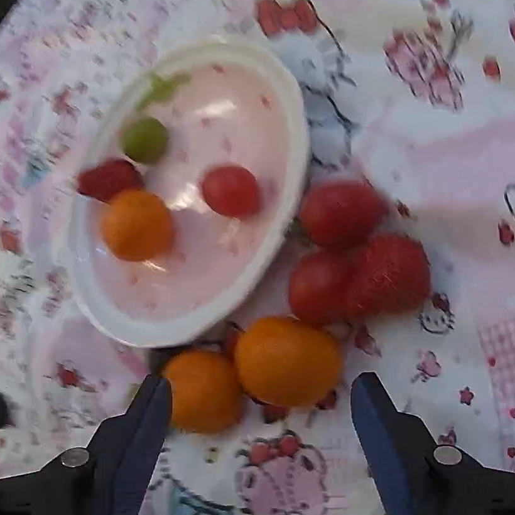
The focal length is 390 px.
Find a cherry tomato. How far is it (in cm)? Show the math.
Position in the image: (230, 189)
Edges: (203, 196), (259, 188)
Size in the image = √((259 - 203)² + (196 - 188)²) = 57 px
Actual size ≈ 3.0 cm
Distance from the camera = focal length × actual size / size in the image = 390 × 3.0 / 57 = 20.5 cm
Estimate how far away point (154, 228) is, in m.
0.218
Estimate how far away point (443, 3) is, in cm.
13.8
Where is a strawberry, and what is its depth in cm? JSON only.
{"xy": [390, 281], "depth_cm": 13.6}
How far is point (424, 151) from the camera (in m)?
0.149
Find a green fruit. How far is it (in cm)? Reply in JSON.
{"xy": [142, 139], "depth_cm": 24.2}
